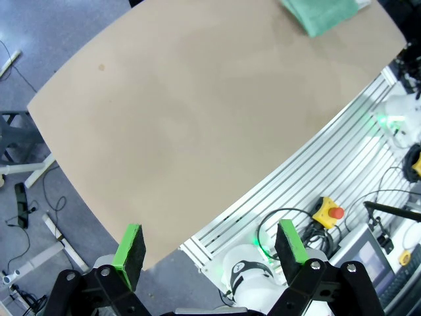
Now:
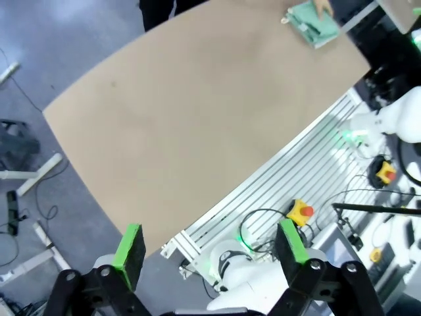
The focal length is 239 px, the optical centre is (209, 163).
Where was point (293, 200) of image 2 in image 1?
[321, 198]
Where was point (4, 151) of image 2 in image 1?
[5, 145]
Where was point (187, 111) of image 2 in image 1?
[191, 95]
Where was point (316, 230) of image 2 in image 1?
[344, 231]
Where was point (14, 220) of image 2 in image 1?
[23, 212]
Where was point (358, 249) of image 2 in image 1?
[387, 252]
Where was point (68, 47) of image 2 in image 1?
[69, 30]
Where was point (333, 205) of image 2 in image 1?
[364, 203]
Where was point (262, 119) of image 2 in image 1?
[286, 102]
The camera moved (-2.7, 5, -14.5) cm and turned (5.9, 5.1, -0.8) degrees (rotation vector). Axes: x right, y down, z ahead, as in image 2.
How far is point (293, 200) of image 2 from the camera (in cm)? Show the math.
Same point in image 1: (321, 198)
Lens distortion: too large to triangulate
Estimated depth ≈ 89.5 cm
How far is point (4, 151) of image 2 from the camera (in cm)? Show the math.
Same point in image 1: (5, 145)
Lens distortion: too large to triangulate
Estimated depth ≈ 110.0 cm
